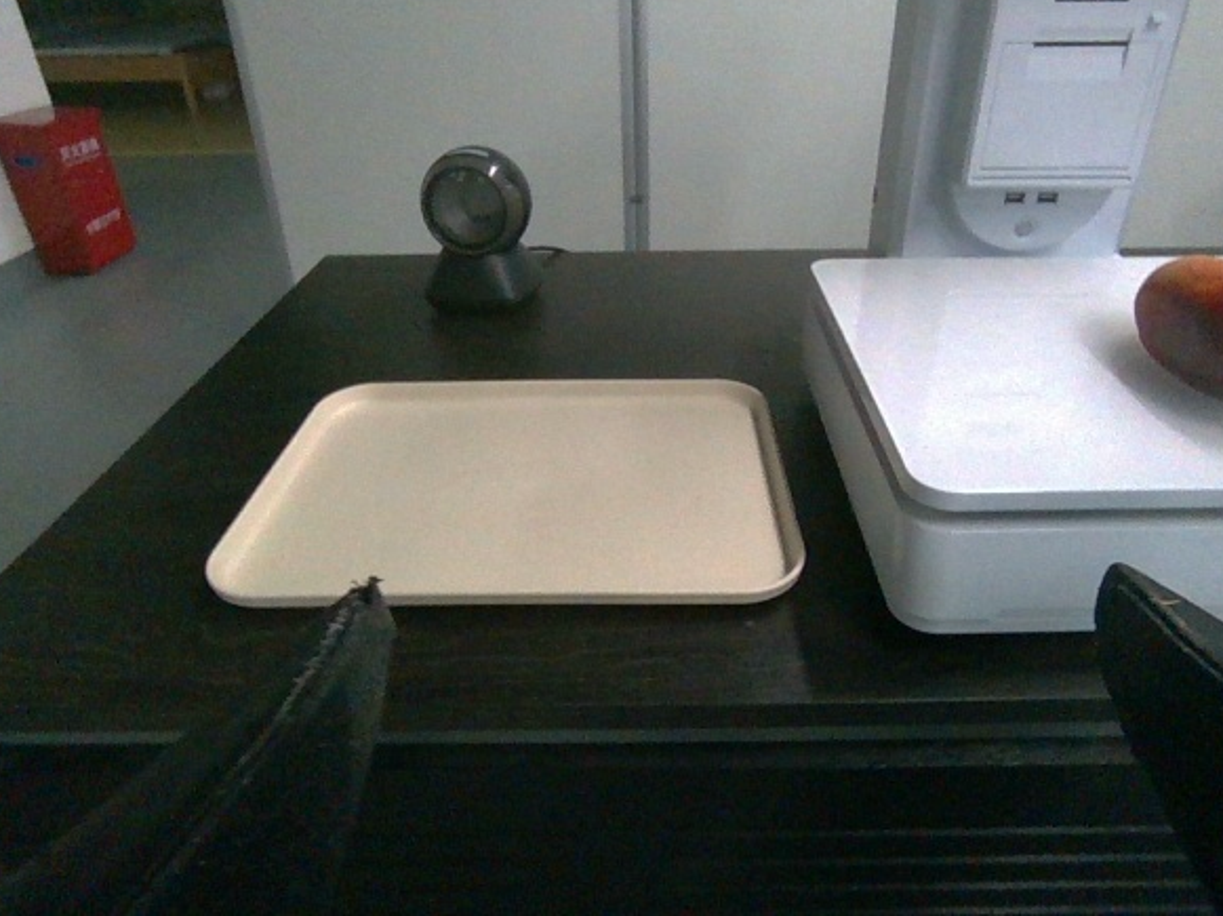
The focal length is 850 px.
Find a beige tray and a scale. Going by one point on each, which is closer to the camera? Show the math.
Beige tray: at (466, 493), depth ≈ 49.5 cm
Scale: at (1024, 514), depth ≈ 35.1 cm
Comparison: 35.1 < 49.5
Closer to the camera: scale
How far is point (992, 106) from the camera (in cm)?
56.5
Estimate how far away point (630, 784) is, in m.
0.37
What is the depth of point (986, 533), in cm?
34.9
